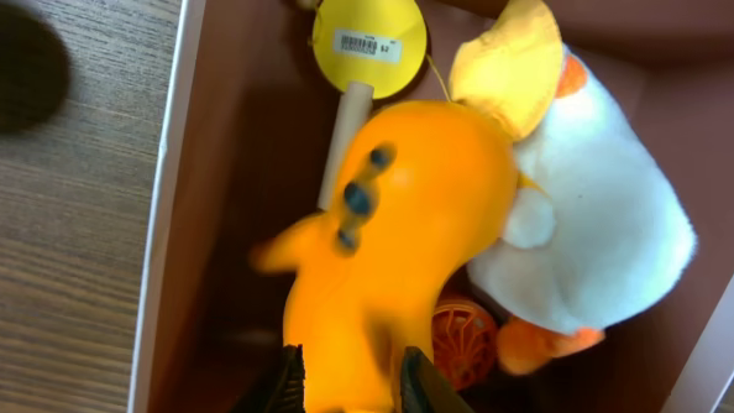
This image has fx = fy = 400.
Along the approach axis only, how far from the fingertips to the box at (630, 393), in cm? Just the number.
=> 4.5
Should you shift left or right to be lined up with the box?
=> right
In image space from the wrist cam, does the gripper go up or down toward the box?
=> down
